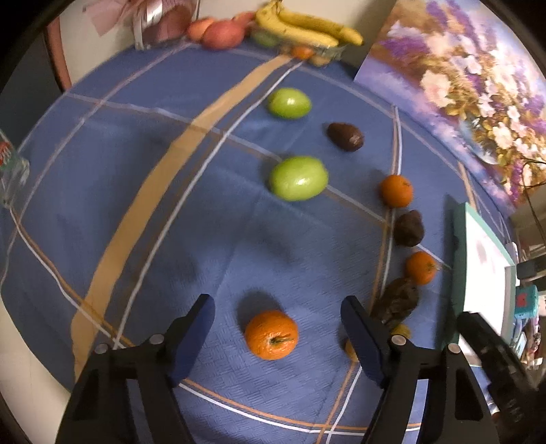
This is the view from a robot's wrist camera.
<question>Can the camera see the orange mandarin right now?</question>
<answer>yes</answer>
